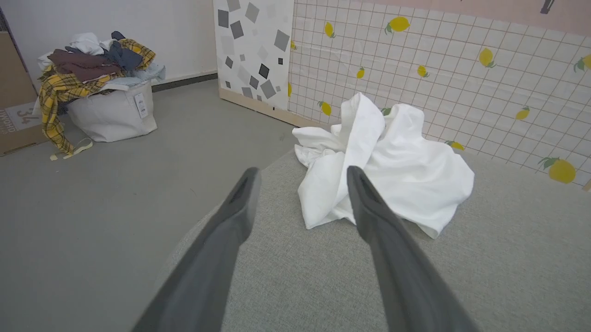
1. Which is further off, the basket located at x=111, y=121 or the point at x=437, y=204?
The basket located at x=111, y=121.
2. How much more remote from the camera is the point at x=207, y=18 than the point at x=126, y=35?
302 millimetres.
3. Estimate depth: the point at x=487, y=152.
844 millimetres.
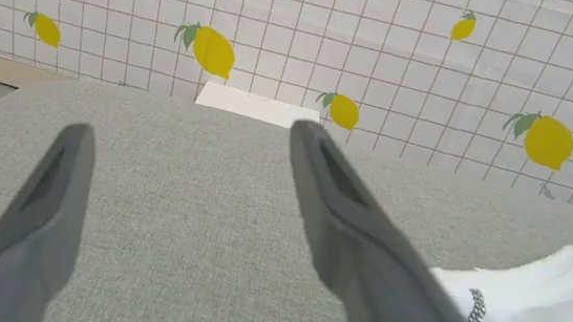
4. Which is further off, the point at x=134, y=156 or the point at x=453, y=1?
The point at x=453, y=1.
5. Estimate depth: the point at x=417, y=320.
85 millimetres.
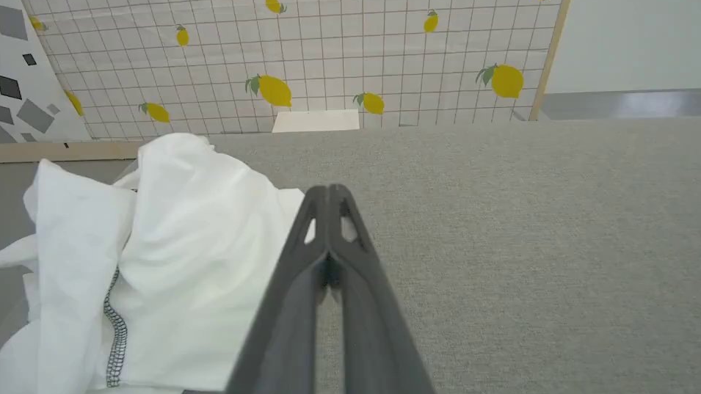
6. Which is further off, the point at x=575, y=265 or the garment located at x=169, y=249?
The point at x=575, y=265.
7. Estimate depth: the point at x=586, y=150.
392 millimetres.
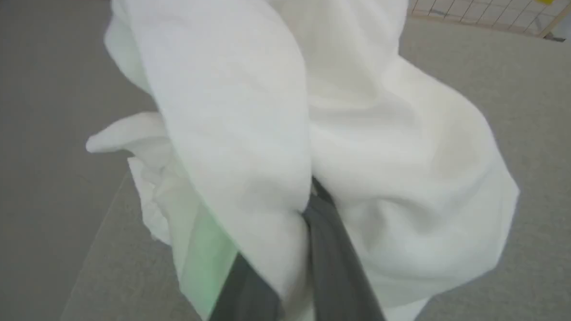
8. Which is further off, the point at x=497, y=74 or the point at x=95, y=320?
The point at x=497, y=74.
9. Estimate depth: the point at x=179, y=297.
158 millimetres.
